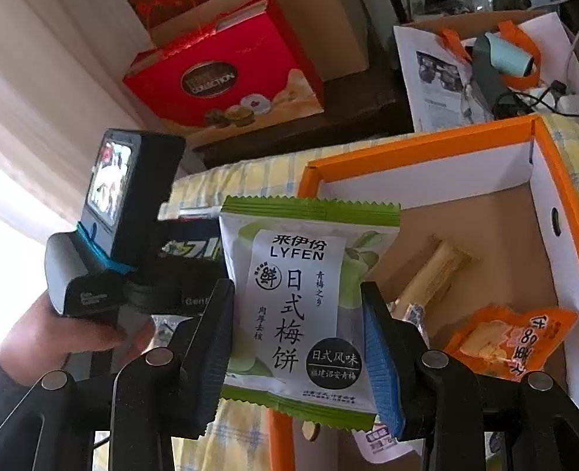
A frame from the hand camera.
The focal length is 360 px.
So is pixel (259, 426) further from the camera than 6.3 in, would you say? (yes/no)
Yes.
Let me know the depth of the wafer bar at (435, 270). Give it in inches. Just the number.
9.1
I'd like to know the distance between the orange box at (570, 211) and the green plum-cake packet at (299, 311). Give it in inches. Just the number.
6.7
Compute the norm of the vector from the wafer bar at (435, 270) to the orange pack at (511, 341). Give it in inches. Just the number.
2.9
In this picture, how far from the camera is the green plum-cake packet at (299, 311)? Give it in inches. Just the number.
4.4
